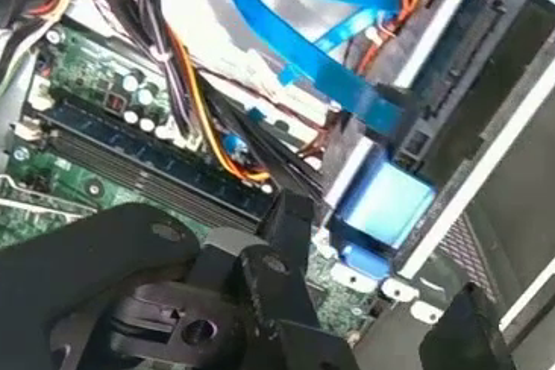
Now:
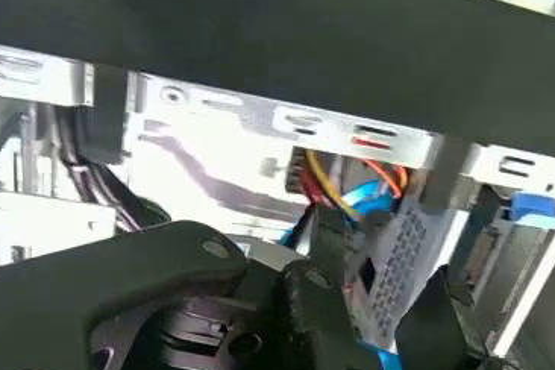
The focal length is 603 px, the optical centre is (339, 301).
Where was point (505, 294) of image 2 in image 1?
[493, 107]
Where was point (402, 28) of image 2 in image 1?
out of view
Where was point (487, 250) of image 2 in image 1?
[483, 34]
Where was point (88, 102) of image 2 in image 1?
out of view
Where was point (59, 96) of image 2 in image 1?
out of view
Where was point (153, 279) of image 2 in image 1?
on the gripper
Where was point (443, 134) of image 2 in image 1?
out of view
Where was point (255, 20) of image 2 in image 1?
out of view
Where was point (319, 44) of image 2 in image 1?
out of view
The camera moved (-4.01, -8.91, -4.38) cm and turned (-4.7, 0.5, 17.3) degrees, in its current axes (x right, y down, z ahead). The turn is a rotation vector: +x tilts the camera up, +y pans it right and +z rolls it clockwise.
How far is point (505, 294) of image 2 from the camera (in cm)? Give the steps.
In image 1: (493, 107)
Lens distortion: small
Corrected for the turn = (493, 107) rotated by (4.7, -0.5, -17.3) degrees = (418, 14)
Disparity in y = 14 − 294 = -280 px
Pixels from centre = 14 − 301 = -287 px
Depth = (focal length × move down − pixels from centre × move ahead) ÷ disparity = (603 × (-8.91) − (-287) × (-4.38)) ÷ (-280) = (-5372.73 − 1257.06) ÷ (-280) = -6629.79 ÷ (-280) = 23.7 cm
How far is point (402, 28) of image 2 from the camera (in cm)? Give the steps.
In image 1: out of view, so can't triangulate
Depth by eye ≈ 14.9 cm
